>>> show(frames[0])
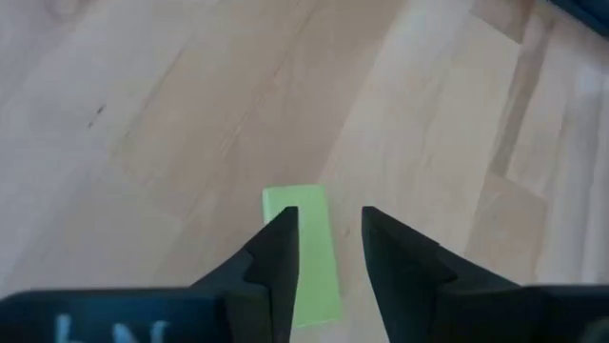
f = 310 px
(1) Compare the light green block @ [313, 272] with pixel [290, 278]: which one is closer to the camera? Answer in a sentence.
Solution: Looking at the light green block @ [313, 272] and pixel [290, 278], what sits nearer the lens is pixel [290, 278].
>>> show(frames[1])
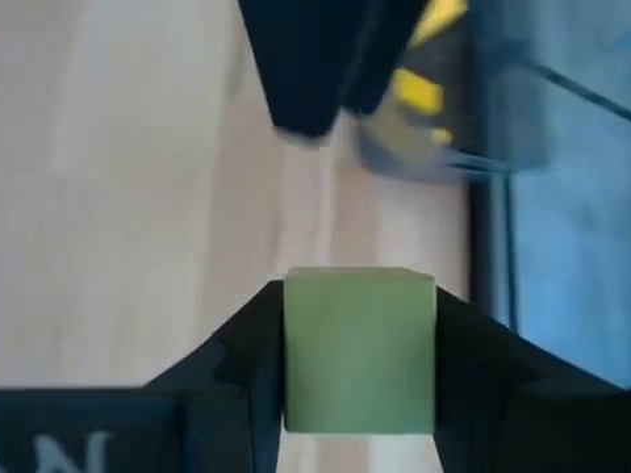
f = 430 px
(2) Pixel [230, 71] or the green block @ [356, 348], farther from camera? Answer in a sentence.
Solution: Of the pair pixel [230, 71] and the green block @ [356, 348], the one farther out is pixel [230, 71].
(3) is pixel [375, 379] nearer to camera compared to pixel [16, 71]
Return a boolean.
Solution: True
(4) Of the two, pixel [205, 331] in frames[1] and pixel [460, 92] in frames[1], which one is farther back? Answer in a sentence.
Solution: Of the pair pixel [205, 331] in frames[1] and pixel [460, 92] in frames[1], the one farther out is pixel [460, 92] in frames[1].
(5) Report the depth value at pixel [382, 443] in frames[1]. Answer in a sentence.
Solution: The camera sees pixel [382, 443] in frames[1] at a depth of 31.6 centimetres.
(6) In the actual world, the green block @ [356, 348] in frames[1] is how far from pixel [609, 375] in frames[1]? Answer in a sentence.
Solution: The 3D distance between the green block @ [356, 348] in frames[1] and pixel [609, 375] in frames[1] comes to 242.2 centimetres.
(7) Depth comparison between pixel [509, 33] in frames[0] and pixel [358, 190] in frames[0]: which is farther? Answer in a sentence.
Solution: In terms of distance to the camera, between pixel [509, 33] in frames[0] and pixel [358, 190] in frames[0] the larger belongs to pixel [509, 33] in frames[0].
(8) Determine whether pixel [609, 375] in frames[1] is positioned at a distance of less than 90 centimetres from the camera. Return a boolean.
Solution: False
